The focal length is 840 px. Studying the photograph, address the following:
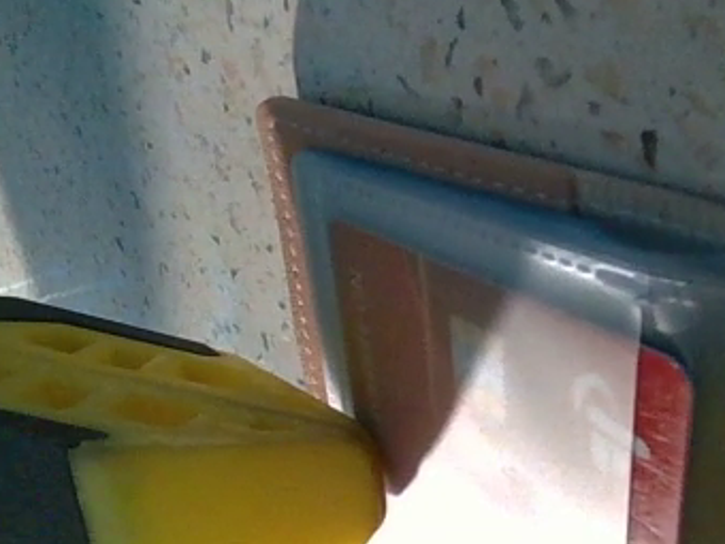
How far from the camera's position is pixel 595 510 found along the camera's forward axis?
8.3cm

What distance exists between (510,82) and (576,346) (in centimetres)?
2.9

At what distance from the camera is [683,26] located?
2.71 inches

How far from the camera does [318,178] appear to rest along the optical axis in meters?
0.11

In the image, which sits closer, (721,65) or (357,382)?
(721,65)

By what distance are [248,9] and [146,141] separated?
0.198 ft

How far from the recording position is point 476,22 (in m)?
0.09

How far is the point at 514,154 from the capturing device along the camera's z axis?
89mm

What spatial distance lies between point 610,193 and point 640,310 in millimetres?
15

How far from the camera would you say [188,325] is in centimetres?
20.1

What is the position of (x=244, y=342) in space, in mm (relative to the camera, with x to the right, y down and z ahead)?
(-24, 15, 176)

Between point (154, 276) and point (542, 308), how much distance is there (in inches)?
5.75

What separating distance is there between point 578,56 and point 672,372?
0.03m

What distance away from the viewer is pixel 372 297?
4.11 inches

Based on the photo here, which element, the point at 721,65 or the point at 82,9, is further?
the point at 82,9

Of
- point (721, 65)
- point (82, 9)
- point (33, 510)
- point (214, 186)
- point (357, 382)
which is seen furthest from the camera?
point (82, 9)

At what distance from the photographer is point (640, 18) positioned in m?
0.07

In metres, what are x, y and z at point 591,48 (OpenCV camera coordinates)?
(0.021, -0.021, 0.078)

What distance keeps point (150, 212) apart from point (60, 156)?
56 mm

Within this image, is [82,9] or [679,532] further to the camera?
[82,9]

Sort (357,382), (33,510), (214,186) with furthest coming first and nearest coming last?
(214,186) > (357,382) > (33,510)

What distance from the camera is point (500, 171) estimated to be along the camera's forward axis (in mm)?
90

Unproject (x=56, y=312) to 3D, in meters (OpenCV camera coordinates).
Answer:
(-0.050, 0.007, 0.142)
